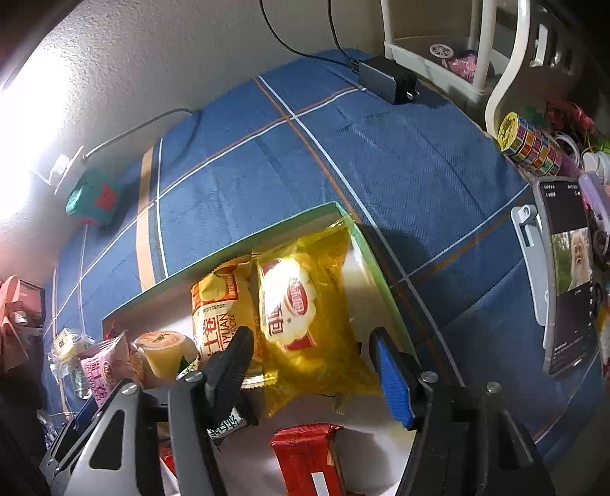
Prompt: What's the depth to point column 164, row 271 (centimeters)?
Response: 21.9

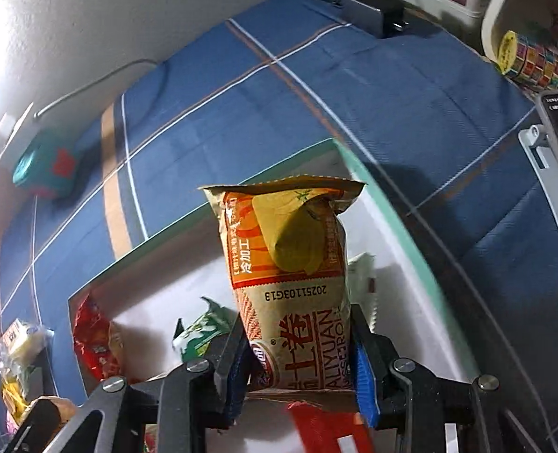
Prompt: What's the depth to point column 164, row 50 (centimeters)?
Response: 35.6

